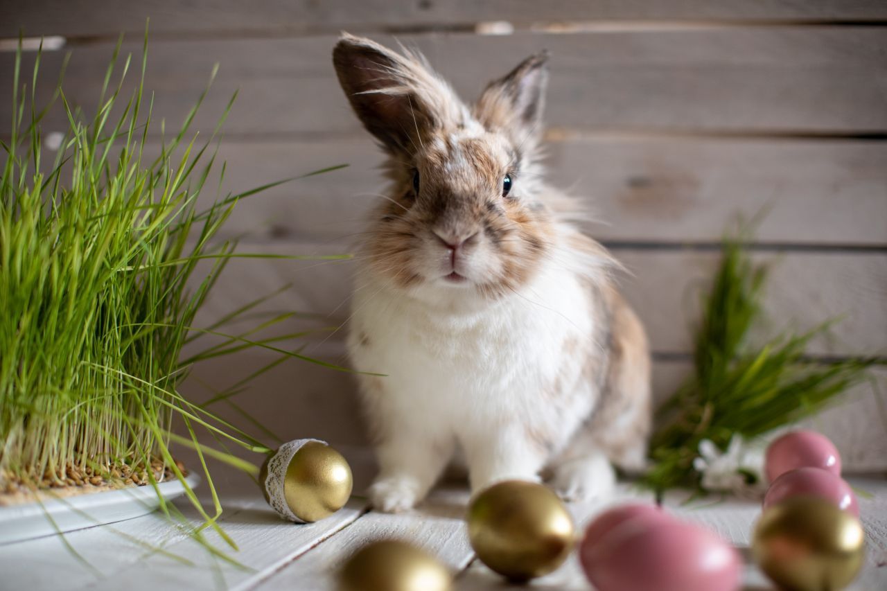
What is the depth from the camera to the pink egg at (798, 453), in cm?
54.6
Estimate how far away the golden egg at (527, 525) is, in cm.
43.3
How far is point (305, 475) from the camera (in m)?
0.51
